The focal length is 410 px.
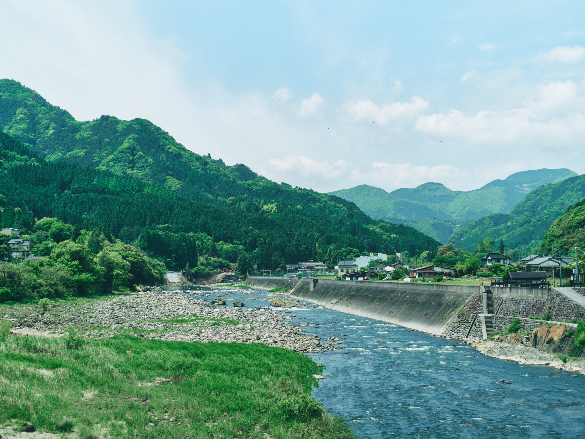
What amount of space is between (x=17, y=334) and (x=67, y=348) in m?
7.85

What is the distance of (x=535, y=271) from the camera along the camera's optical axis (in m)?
44.5

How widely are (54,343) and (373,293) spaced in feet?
179

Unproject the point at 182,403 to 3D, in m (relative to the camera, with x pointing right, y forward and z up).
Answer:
(-5.17, 19.34, -8.64)

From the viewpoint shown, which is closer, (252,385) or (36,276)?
(252,385)

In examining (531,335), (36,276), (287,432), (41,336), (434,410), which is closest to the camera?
(287,432)

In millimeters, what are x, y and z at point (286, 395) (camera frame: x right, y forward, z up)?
(-300, 22031, -9412)

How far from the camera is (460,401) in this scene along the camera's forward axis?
2397 cm

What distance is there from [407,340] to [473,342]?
20.7 ft

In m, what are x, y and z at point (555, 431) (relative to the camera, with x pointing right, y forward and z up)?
(12.51, 19.56, -10.09)

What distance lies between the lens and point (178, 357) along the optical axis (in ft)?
86.1

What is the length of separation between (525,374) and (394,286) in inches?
1505

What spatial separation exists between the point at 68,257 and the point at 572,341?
79306 millimetres

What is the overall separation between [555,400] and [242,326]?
3321cm

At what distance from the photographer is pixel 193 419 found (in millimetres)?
17922

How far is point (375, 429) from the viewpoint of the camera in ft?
65.5

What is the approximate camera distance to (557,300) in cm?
3547

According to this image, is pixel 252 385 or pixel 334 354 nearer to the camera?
pixel 252 385

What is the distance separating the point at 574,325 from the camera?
103 ft

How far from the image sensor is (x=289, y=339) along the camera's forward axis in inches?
1602

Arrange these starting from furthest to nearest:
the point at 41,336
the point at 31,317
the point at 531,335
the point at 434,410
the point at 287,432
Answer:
the point at 31,317, the point at 531,335, the point at 41,336, the point at 434,410, the point at 287,432

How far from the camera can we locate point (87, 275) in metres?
78.5

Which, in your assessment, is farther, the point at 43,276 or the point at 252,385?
the point at 43,276
